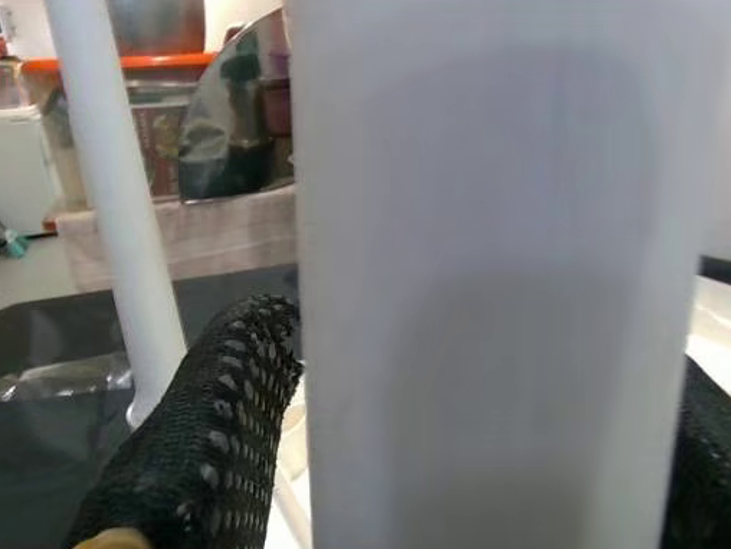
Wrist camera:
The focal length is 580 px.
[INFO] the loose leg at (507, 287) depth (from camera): 0.05 m
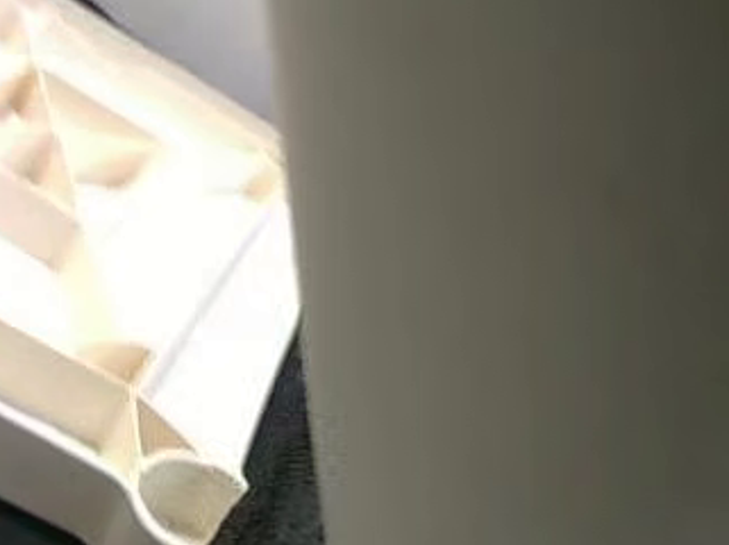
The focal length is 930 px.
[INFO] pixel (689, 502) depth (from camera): 0.05 m
